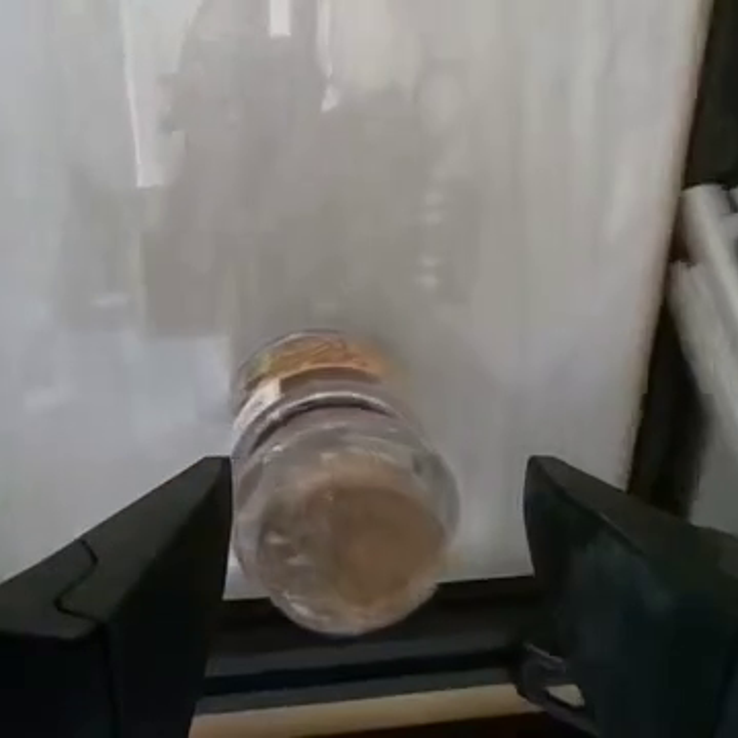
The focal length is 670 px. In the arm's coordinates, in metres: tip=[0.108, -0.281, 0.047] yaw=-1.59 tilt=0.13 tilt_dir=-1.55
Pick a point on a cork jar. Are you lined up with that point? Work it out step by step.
Cork jar: pixel (341, 482)
Spot straight below the gripper: (385, 490)
Error right in the image ~ -0.008 m
Error up in the image ~ 0.004 m
Image right, in the arm's axes = (cos(yaw), sin(yaw)) = (cos(-1.59), sin(-1.59)) = (-0.019, -1.000)
Image up, in the arm's axes = (-sin(yaw), cos(yaw)) = (1.000, -0.019)
Move = error right * image right + error up * image up = -0.008 * (-0.019, -1.000) + 0.004 * (1.000, -0.019) = (0.004, 0.008) m
New position = tip + move = (0.108, -0.281) + (0.004, 0.008) = (0.112, -0.273) m
Distance to move = sqrt(0.004**2 + 0.008**2) = 0.009 m
Lined up (within 0.02 m)? 0.009 < 0.02, so yes
